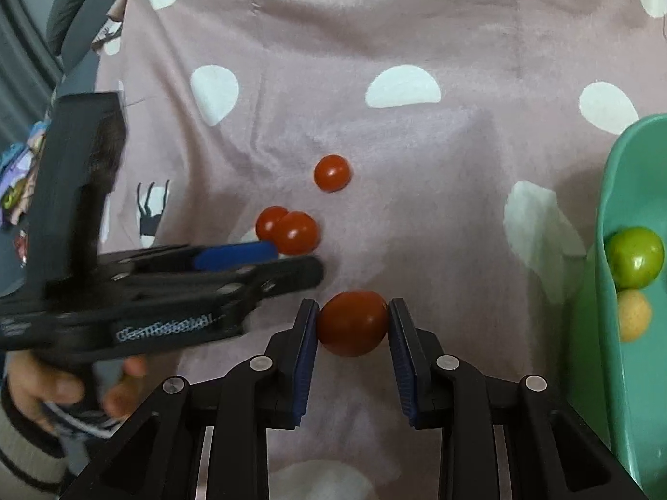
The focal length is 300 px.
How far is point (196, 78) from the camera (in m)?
0.255
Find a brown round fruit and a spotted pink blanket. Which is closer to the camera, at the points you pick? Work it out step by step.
Brown round fruit: at (353, 321), depth ≈ 10.3 cm
Spotted pink blanket: at (474, 50), depth ≈ 22.0 cm
Compare the depths: 10.3 < 22.0
Closer to the camera: brown round fruit
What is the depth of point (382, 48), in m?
0.242
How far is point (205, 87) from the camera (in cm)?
25.7
